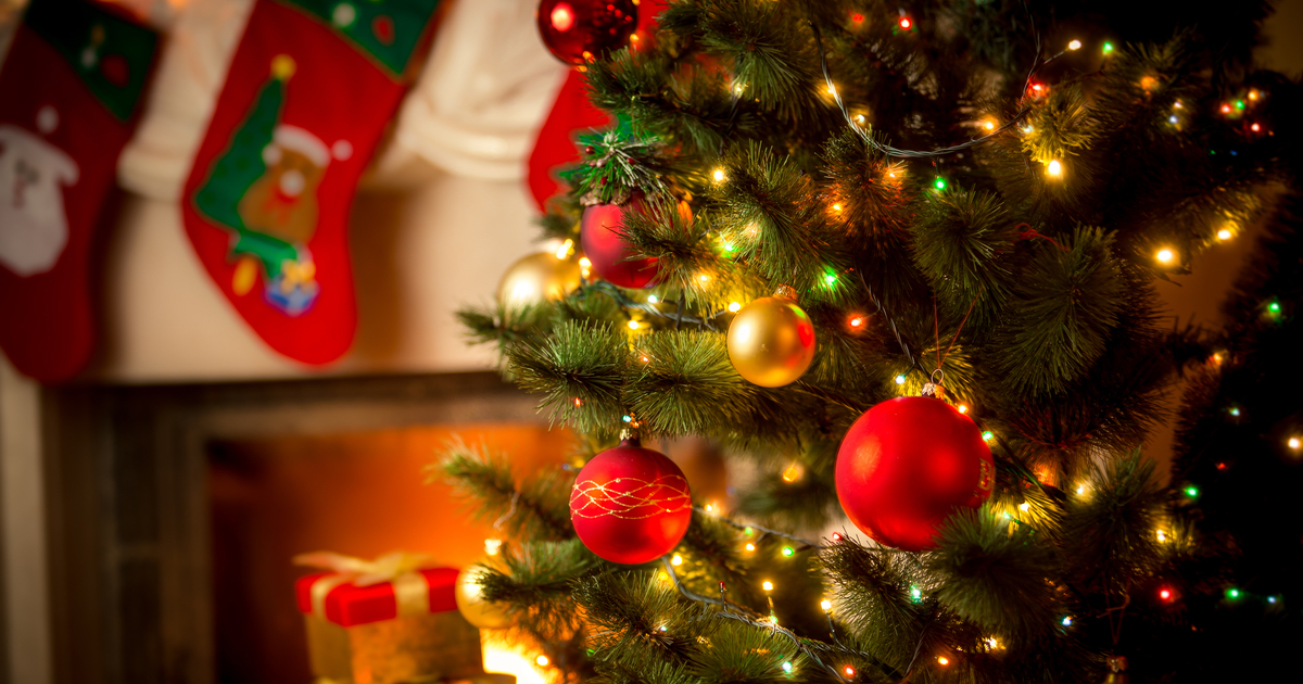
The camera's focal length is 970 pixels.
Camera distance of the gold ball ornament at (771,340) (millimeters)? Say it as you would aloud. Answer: Five hundred nineteen millimetres.
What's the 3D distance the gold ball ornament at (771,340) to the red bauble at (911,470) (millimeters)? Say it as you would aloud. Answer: Ninety-nine millimetres.
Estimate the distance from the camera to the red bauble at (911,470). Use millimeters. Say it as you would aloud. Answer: Four hundred seventy-eight millimetres.
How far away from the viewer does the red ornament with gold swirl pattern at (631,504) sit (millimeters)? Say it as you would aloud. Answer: Five hundred fifty-five millimetres.
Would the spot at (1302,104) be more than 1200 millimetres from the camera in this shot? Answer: No.
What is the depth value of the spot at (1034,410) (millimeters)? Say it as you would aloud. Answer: Five hundred seventy-two millimetres.
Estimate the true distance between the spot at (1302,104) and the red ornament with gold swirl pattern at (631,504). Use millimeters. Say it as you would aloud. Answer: Five hundred twenty-two millimetres.
